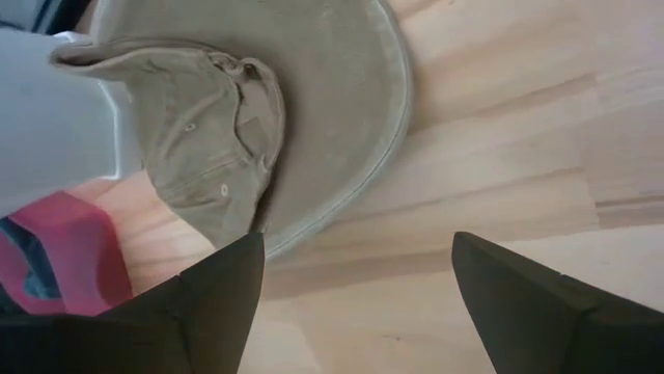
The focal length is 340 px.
Relative to where the gripper currently aims, the khaki hat located at 260,115 lies 0.052 m left and 0.026 m up.
I need to move sideways to line up with the white pot located at 47,125, and the move is 0.202 m left.
The gripper's remaining advance to be level with the white pot located at 47,125 is 0.131 m.
